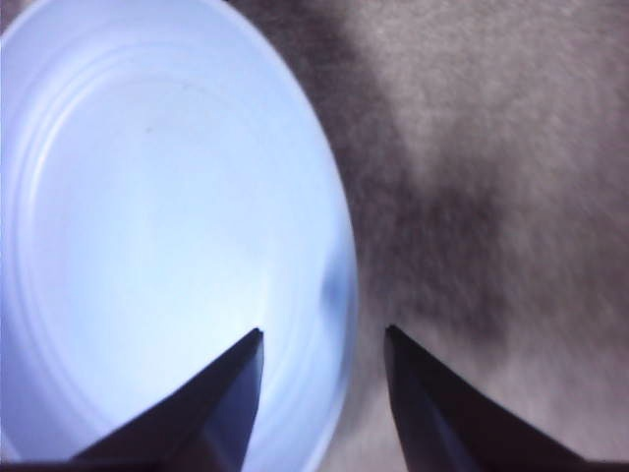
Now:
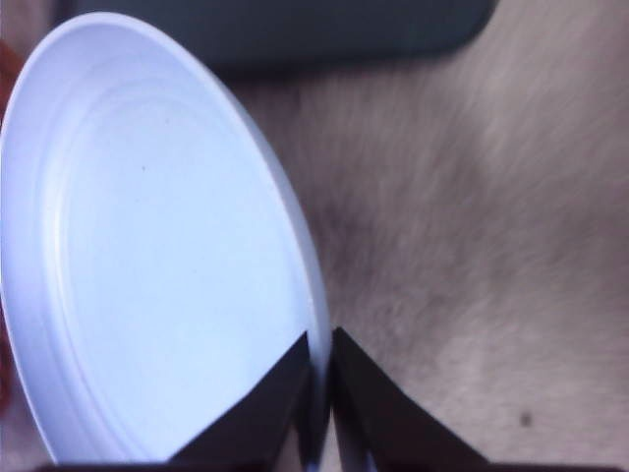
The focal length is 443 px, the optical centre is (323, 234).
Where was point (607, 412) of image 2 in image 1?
out of view
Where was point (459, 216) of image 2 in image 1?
[544, 179]
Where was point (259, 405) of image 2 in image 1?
on the gripper
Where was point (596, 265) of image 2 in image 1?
out of view
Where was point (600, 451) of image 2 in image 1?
out of view
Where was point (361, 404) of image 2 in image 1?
on the gripper
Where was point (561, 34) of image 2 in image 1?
out of view
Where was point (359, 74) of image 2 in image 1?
out of view
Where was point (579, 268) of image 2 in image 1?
out of view
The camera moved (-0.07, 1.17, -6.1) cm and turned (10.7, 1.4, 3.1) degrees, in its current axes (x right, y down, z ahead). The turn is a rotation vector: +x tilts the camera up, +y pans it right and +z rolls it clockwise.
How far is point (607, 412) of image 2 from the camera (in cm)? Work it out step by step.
Match in image 1: out of view, so can't triangulate
Estimated depth ≈ 15.4 cm
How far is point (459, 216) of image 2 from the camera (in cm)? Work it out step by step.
Match in image 1: (544, 179)
Lens distortion: small
With the camera's turn undone = (544, 179) rotated by (-10.7, -1.4, -3.1) degrees = (528, 251)
Shift in x = 528 − 459 = 69 px
Pixels from centre = 528 − 323 = 205 px
Depth = (focal length × move right − pixels from centre × move ahead) ÷ shift = (443 × (-0.07) − 205 × (-6.1)) ÷ 69 = (-31.01 − (-1250.5)) ÷ 69 = 1219.49 ÷ 69 = 17.7 cm
